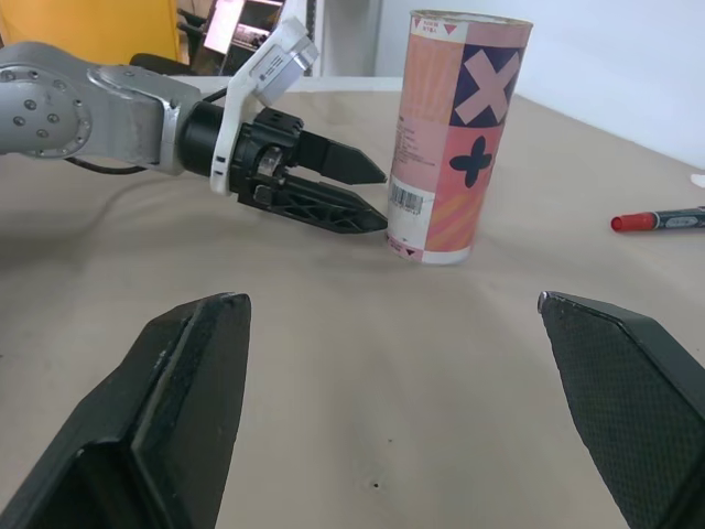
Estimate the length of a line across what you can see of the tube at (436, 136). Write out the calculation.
Physical size: about 6.2 cm
Edge pixels: (396, 131), (499, 145)
Size in pixels = sqrt((499 - 396)^2 + (145 - 131)^2) = 104 px
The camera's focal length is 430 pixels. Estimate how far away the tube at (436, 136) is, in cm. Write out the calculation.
Depth = focal length * physical size / size in pixels = 430 * 6.2 / 104 = 25.6 cm
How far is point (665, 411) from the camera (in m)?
0.063
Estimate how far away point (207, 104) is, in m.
0.287
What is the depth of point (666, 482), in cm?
6.2
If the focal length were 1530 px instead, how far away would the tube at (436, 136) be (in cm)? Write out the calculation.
Depth = focal length * physical size / size in pixels = 1530 * 6.2 / 104 = 91.2 cm
